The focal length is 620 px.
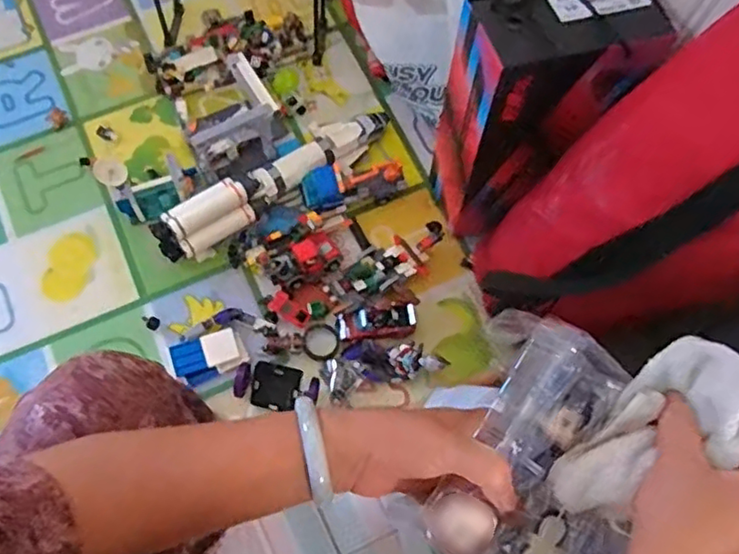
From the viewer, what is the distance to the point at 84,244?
0.943 meters

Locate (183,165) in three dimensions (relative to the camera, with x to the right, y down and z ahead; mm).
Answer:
(-308, -178, 1012)

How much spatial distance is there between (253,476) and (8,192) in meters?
0.825

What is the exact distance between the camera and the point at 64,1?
1121 mm

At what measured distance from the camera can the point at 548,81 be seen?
762 mm

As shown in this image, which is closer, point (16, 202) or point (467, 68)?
point (467, 68)

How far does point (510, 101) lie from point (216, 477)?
0.573m

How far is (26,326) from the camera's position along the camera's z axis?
2.926 feet

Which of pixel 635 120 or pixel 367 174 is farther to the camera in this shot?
pixel 367 174

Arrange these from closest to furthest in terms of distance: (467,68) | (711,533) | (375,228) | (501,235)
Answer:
(711,533) → (467,68) → (501,235) → (375,228)

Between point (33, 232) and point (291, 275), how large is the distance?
425mm

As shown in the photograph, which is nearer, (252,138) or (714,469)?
(714,469)

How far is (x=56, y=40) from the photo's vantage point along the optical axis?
1.095m

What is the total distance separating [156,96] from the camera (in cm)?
105.9

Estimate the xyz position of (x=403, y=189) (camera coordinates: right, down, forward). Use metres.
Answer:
(0.049, -0.134, 1.004)

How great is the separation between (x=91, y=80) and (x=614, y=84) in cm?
82.8

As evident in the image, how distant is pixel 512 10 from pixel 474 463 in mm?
578

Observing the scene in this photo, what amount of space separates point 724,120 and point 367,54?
70.3 cm

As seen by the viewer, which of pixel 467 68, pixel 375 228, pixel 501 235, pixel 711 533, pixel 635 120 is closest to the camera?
pixel 711 533

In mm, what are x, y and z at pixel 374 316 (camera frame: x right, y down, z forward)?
(4, 62, 909)

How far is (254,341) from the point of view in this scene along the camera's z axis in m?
0.879

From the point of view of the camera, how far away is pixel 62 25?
1.106 metres

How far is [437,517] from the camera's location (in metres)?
0.395
